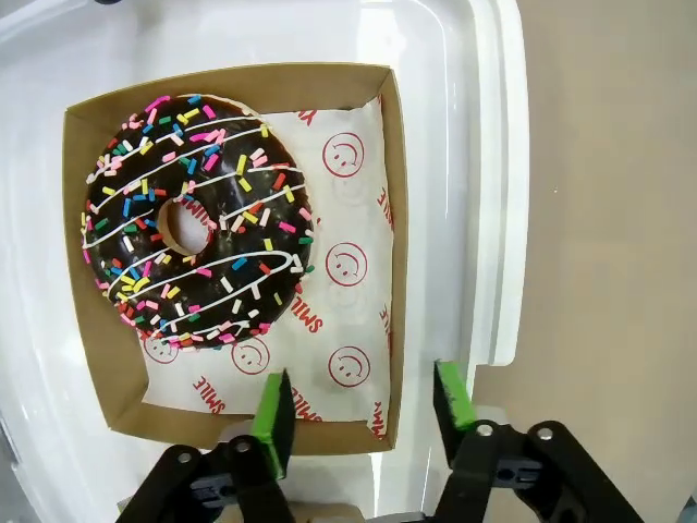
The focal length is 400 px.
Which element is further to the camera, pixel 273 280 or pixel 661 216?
pixel 661 216

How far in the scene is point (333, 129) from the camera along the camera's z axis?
15.0 centimetres

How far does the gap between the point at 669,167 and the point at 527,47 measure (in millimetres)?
102

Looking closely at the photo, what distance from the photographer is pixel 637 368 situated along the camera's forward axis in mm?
180

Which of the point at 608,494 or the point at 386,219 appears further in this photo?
the point at 386,219

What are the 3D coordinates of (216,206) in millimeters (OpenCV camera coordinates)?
(-41, -19, 118)

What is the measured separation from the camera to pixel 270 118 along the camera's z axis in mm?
150

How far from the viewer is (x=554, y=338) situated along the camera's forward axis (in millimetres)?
175

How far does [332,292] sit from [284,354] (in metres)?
0.036

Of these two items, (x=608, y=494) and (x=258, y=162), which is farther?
(x=258, y=162)

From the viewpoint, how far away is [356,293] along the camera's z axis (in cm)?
16.4

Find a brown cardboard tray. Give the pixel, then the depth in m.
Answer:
[386,218], 0.156 m

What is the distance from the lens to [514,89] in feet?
0.415

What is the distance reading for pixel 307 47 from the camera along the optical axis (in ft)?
0.468

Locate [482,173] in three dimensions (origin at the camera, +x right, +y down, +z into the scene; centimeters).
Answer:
(5.0, -3.4, 13.6)

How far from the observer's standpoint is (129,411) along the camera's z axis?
16.0cm

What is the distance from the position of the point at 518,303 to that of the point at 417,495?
119mm

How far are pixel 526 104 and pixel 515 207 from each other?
40mm
